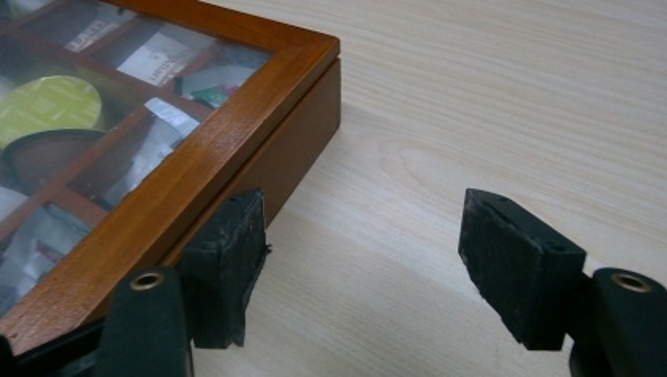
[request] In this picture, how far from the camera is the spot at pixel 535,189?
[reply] 19.5 cm
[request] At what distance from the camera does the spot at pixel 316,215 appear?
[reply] 18.9 cm
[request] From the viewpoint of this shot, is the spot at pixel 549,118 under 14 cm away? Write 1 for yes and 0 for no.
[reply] 0
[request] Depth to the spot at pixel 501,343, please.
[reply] 15.0 cm
